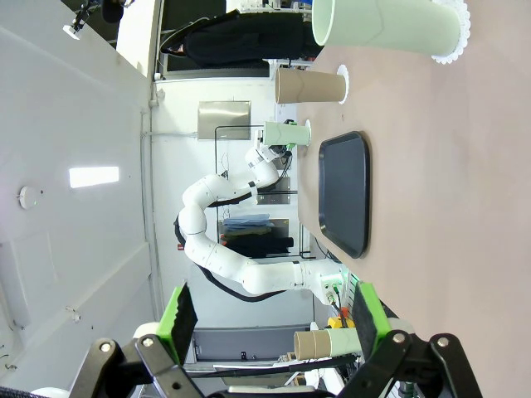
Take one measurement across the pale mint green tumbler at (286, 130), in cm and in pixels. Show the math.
True size: about 7.4 cm
Edge pixels: (286, 123), (286, 144)
Size in pixels = 144 - 123 = 21 px
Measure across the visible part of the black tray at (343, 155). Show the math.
True size: about 26.3 cm
Edge pixels: (344, 134), (344, 250)
Size in pixels = 250 - 134 = 116 px
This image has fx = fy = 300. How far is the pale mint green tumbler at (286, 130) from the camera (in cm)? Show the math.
Distance from the camera = focal length * true size / size in pixels = 300 * 7.4 / 21 = 105.7 cm
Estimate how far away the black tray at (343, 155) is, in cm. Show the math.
Distance from the camera = focal length * true size / size in pixels = 300 * 26.3 / 116 = 68.0 cm
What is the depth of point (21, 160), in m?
1.461
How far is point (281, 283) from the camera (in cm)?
107.4
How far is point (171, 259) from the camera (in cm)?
439.4
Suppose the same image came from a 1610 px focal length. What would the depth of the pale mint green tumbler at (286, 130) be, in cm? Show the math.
Distance from the camera = focal length * true size / size in pixels = 1610 * 7.4 / 21 = 567.3 cm
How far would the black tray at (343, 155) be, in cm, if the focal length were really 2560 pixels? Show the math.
Distance from the camera = focal length * true size / size in pixels = 2560 * 26.3 / 116 = 580.4 cm
